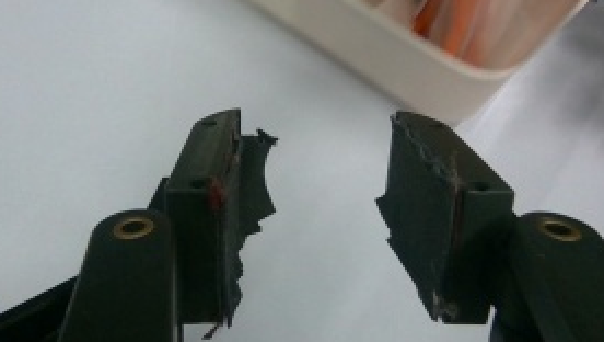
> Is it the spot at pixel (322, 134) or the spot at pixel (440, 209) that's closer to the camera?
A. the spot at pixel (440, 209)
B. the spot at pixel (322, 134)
A.
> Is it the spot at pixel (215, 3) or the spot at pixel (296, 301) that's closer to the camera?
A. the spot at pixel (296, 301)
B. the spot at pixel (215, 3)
A.
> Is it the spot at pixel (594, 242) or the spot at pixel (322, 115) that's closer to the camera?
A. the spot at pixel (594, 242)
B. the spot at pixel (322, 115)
A.
